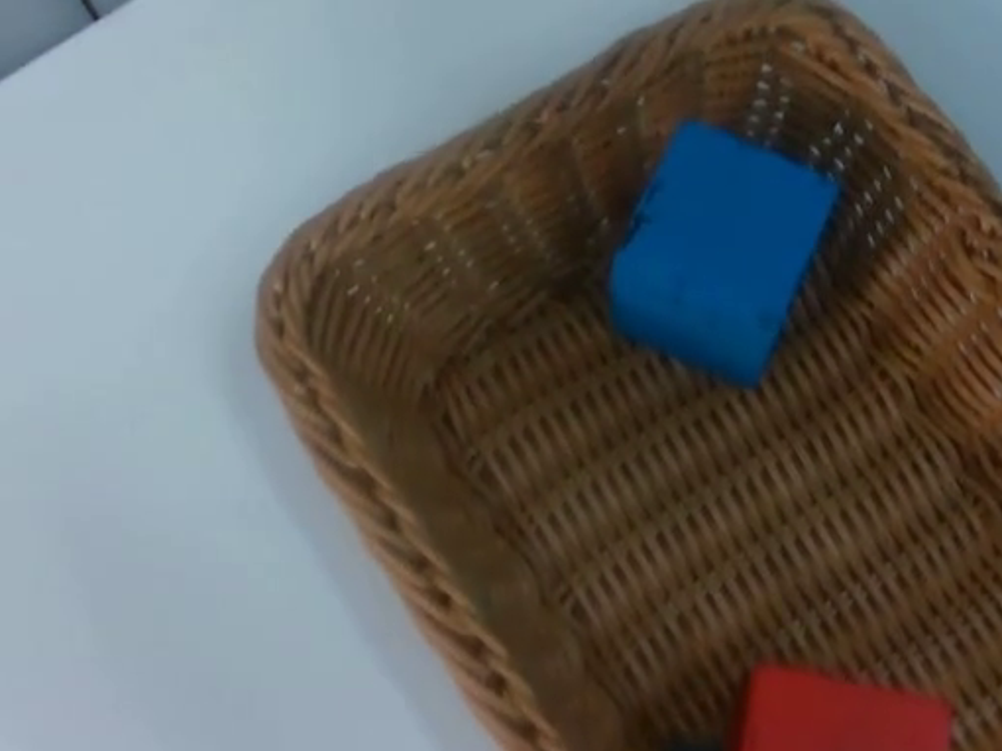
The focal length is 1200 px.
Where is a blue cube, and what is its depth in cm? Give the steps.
Location: (714, 256)
Endpoints: (671, 355), (760, 147)
Apparent size = sqrt((760 - 671)^2 + (355 - 147)^2) = 226 px
Actual size ≈ 6.7 cm
Depth = focal length * actual size / apparent size = 1200 * 6.7 / 226 = 35.6 cm
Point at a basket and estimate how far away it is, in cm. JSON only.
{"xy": [959, 502], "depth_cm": 37.1}
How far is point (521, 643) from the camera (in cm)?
32.4
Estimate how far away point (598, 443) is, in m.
0.371
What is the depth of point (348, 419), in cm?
31.2
